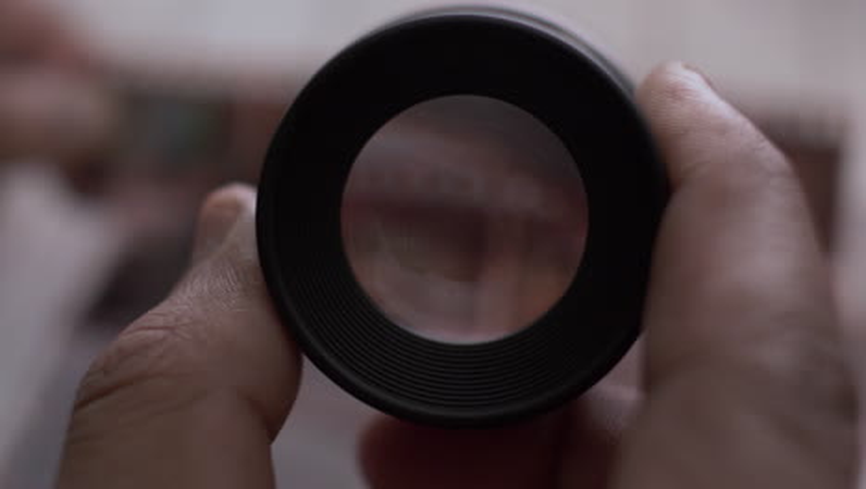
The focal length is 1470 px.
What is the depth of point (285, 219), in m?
0.197
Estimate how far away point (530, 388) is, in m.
0.195
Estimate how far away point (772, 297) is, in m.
0.176
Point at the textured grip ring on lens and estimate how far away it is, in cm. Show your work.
Location: (380, 99)
Edge pixels: (413, 417), (509, 13)
Apparent span = √((509 − 413)² + (417 − 13)²) = 415 px
Actual span ≈ 5.5 cm
Distance from the camera = focal length × actual span / apparent span = 1470 × 5.5 / 415 = 19.5 cm
